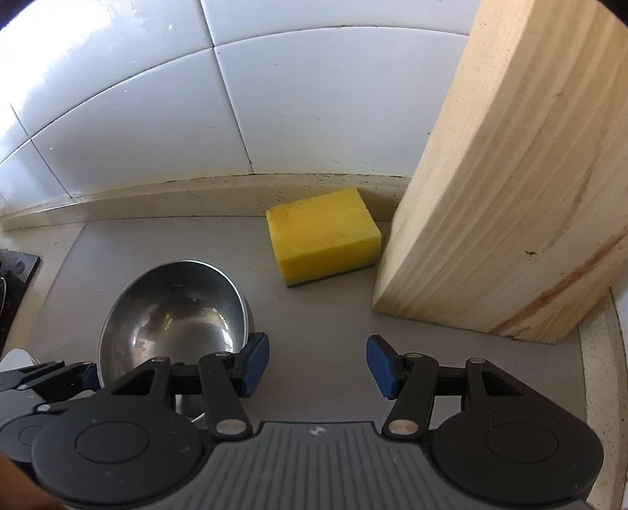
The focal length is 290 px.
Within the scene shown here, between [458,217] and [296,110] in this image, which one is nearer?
[458,217]

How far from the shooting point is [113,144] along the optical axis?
0.23 meters

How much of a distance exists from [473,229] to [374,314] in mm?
106

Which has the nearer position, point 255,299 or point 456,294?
point 456,294

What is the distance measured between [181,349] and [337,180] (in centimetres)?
17.2

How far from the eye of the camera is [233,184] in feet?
0.81

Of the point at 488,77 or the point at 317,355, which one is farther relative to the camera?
the point at 317,355

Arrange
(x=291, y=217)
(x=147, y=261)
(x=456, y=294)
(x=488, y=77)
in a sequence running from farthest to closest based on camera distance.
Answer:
1. (x=147, y=261)
2. (x=291, y=217)
3. (x=456, y=294)
4. (x=488, y=77)

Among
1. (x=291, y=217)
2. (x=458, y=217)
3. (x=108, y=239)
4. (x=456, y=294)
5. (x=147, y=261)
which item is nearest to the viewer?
(x=458, y=217)

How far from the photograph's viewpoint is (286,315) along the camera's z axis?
0.691ft

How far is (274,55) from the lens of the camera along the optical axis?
0.500ft

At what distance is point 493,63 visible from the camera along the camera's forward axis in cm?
6.1

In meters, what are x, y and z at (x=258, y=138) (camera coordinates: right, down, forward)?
(-0.044, -0.108, 0.215)

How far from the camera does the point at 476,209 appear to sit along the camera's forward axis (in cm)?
10.0

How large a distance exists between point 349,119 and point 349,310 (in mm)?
137

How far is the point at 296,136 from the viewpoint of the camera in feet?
0.68

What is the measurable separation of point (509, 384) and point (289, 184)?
0.701 feet

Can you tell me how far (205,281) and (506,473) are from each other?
16.3 centimetres

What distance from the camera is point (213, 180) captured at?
25.5 cm

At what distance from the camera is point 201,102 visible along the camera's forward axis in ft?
0.62

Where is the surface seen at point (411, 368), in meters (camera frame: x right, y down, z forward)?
(0.033, 0.032, 0.091)

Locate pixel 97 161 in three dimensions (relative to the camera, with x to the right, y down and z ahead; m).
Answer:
(-0.251, -0.129, 0.251)
